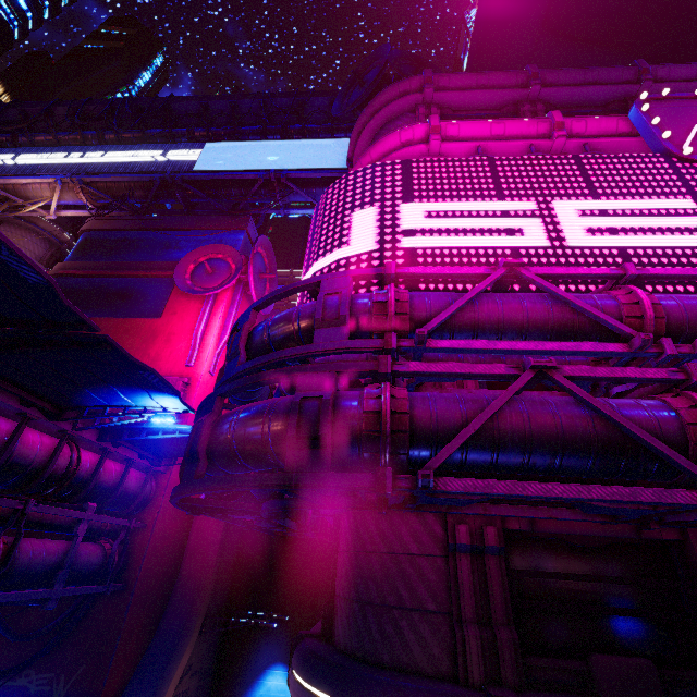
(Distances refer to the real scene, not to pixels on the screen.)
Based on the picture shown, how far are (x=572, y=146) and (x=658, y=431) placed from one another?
1409 cm

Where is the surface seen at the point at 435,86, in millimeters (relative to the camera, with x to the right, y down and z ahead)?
(4332, -13105, 17438)

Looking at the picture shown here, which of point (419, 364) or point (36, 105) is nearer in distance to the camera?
point (419, 364)

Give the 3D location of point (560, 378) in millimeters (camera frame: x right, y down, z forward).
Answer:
(3402, 481, 5598)

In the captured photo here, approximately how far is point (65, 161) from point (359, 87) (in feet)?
79.1

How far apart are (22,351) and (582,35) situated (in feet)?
177

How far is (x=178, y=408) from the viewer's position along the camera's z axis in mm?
10273

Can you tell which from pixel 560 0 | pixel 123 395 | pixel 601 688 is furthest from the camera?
pixel 560 0

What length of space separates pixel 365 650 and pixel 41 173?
37.2 meters

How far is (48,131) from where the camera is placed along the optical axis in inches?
1223

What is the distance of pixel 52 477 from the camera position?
432 inches

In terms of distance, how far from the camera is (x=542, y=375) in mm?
5750

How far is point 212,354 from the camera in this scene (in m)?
20.1

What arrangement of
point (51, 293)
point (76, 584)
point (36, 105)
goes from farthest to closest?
point (36, 105) → point (76, 584) → point (51, 293)

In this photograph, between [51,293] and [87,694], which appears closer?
[51,293]

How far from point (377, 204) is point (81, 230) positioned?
26.6 metres

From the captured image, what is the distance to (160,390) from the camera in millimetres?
9117

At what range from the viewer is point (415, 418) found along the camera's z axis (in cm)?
575

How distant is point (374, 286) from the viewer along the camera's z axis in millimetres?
9578

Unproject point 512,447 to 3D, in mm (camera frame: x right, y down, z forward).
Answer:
(2607, 1568, 5543)

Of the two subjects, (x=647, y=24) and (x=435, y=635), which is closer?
(x=435, y=635)

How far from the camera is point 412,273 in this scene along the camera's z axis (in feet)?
25.3

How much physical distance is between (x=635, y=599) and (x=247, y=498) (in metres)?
10.1
